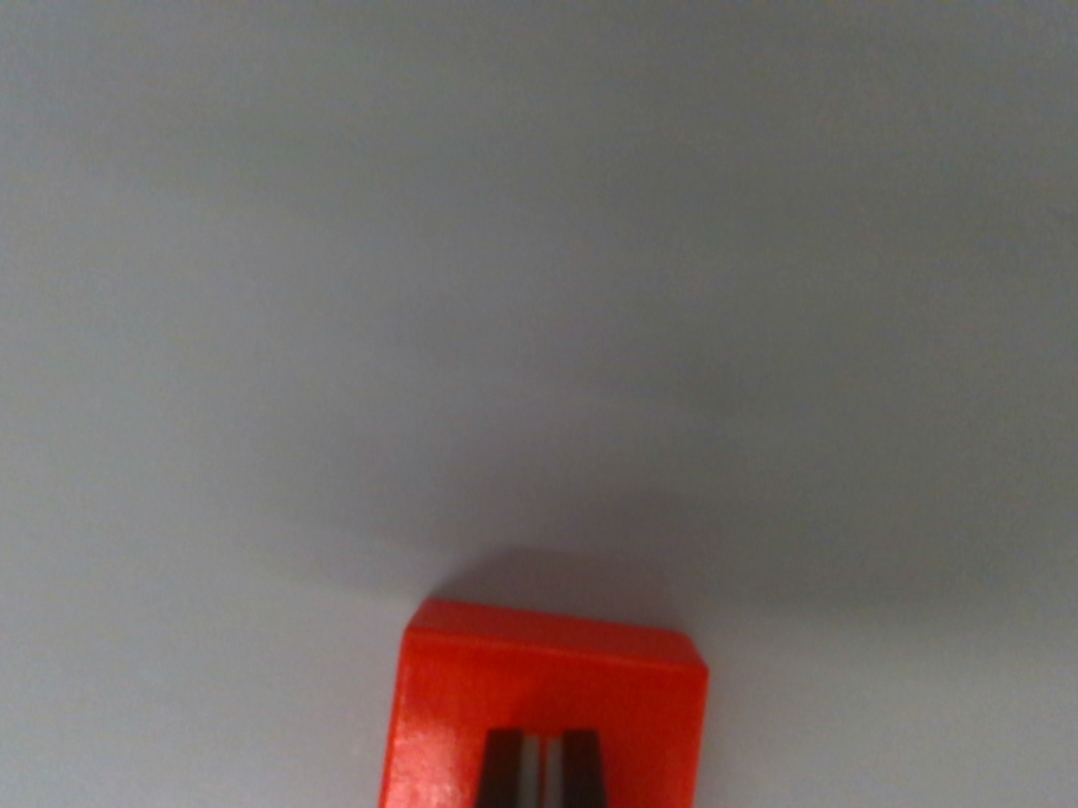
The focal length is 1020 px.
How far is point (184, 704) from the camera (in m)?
0.164
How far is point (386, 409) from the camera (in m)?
0.163
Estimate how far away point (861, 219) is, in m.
0.162
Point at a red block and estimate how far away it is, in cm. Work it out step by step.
Pixel: (548, 699)
Edges: (395, 701), (699, 740)
Apparent size = √((699 - 395)² + (740 - 701)²) = 306 px
Physical size ≈ 4.3 cm
Depth = focal length × physical size / apparent size = 1020 × 4.3 / 306 = 14.3 cm
